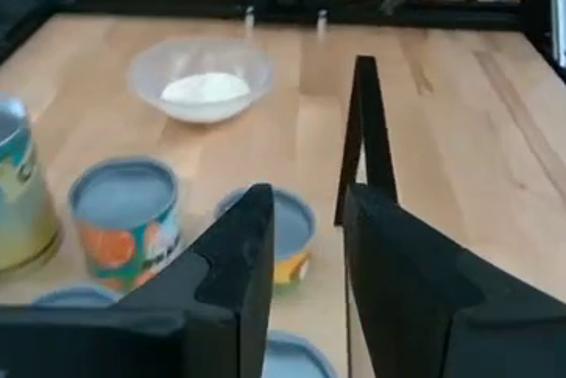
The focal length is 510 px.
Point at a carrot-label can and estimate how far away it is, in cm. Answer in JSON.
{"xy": [122, 197], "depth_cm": 31.6}
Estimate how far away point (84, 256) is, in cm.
34.4
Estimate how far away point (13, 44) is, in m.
0.692
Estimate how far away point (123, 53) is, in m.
0.696
